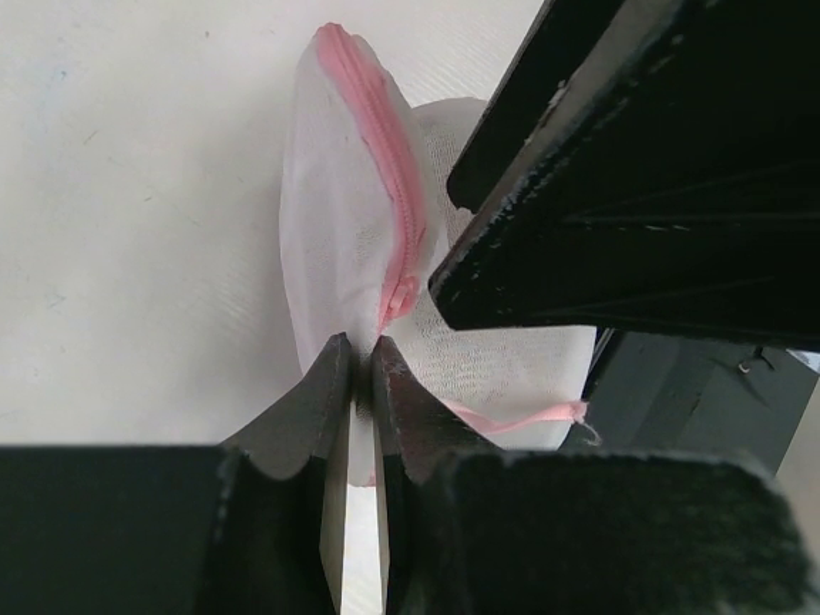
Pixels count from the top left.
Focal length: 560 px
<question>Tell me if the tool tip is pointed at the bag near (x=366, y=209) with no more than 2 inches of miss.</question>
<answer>yes</answer>
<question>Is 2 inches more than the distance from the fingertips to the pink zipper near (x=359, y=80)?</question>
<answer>no</answer>
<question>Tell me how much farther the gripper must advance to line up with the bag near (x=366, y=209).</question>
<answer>about 0.6 inches</answer>
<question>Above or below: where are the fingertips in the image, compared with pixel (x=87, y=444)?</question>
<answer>above</answer>
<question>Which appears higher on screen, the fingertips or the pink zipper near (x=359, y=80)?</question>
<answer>the pink zipper near (x=359, y=80)</answer>
